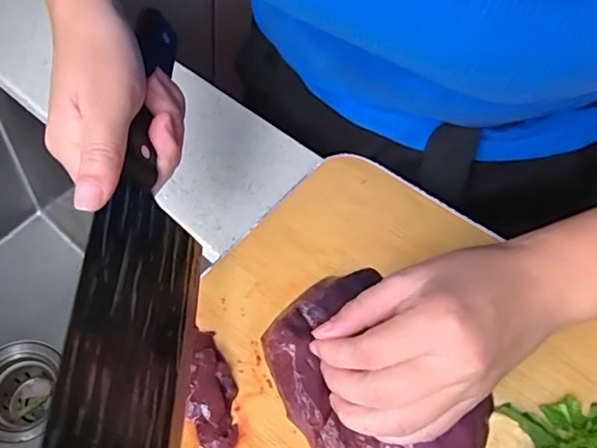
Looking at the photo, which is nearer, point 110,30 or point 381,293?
point 110,30

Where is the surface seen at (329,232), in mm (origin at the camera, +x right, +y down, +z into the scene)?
(18, 8, 376)

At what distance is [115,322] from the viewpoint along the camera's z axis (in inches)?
8.79

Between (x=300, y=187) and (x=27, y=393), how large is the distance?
0.394 metres

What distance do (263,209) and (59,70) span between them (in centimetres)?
18.7

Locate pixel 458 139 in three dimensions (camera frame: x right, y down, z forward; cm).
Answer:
(10.0, -5.2, 38.7)

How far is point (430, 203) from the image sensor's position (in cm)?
39.8

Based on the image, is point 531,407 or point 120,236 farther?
point 531,407

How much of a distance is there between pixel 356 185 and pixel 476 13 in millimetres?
206

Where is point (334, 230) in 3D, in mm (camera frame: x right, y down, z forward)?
(21, 7, 376)

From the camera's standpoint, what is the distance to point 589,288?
287 millimetres

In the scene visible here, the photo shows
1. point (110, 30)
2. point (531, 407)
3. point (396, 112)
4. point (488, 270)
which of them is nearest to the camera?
point (110, 30)

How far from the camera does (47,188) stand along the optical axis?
1.912ft

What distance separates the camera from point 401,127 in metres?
0.403

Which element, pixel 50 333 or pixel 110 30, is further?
pixel 50 333

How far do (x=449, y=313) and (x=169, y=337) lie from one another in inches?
5.26

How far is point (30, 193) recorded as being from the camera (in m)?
0.589

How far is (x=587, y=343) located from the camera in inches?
14.03

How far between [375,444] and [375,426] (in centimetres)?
2.6

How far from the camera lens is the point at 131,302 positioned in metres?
0.238

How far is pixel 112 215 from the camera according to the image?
0.776ft

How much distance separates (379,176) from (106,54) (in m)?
0.224

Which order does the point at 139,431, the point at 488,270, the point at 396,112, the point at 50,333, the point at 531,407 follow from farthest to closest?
1. the point at 50,333
2. the point at 396,112
3. the point at 531,407
4. the point at 488,270
5. the point at 139,431
